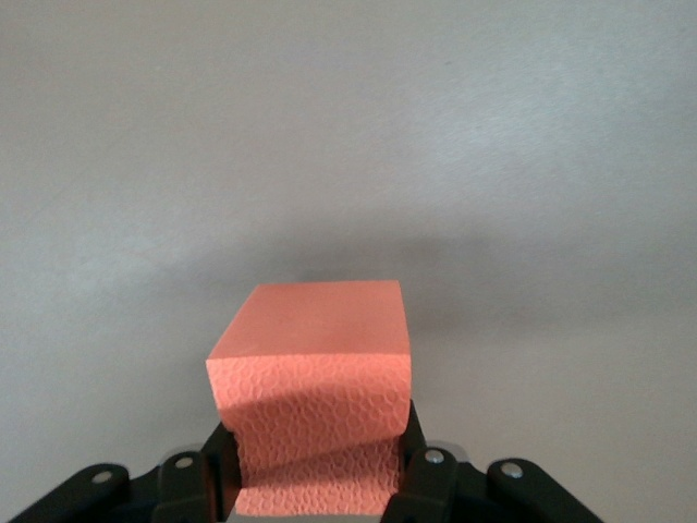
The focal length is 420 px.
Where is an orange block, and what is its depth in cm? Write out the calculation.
Pixel: (308, 365)
Opposite edges: (215, 399), (410, 397)
Size in the image = sqrt((410 - 215)^2 + (399 - 397)^2) = 195 px
Actual size: about 5.6 cm
Depth = focal length * actual size / size in the image = 420 * 5.6 / 195 = 12.1 cm
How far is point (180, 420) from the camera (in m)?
0.298
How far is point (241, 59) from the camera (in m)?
0.249
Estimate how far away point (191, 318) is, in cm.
28.3
